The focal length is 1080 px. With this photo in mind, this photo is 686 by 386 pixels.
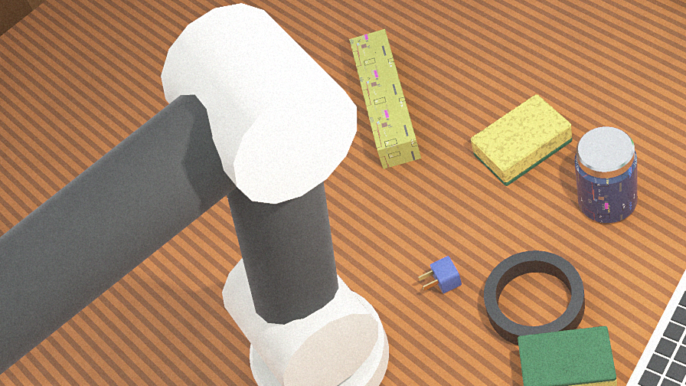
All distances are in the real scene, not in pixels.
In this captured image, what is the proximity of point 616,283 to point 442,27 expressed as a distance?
0.427m

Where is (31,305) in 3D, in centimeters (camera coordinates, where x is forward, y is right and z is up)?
(79.0, -22.8, -8.2)

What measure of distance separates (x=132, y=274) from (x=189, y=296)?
0.272 ft

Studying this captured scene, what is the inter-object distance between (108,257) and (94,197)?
0.046m

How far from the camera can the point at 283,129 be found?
30.78 inches

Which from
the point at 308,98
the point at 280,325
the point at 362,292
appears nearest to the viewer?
the point at 308,98

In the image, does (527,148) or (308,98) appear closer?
(308,98)

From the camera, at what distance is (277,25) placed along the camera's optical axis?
0.844 metres

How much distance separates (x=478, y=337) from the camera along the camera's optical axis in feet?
3.618

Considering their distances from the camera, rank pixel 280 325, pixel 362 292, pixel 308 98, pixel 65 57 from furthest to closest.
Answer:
pixel 65 57, pixel 362 292, pixel 280 325, pixel 308 98

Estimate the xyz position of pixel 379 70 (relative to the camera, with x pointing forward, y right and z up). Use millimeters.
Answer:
(1294, 44, 146)

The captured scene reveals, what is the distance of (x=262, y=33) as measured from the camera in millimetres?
815

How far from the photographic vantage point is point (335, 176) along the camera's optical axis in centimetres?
126.4

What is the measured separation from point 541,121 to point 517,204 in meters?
0.099

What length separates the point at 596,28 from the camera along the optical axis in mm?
1304

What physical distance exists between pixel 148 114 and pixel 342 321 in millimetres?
520

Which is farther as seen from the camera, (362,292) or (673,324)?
(362,292)

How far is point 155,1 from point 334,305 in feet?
2.254

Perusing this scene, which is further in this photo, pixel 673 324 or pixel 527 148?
pixel 527 148

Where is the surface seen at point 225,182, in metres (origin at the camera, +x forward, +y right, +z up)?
(0.811, -0.088, 0.008)

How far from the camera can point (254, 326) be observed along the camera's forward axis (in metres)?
1.019

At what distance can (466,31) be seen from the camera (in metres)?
1.349

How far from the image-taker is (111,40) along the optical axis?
148.7 centimetres
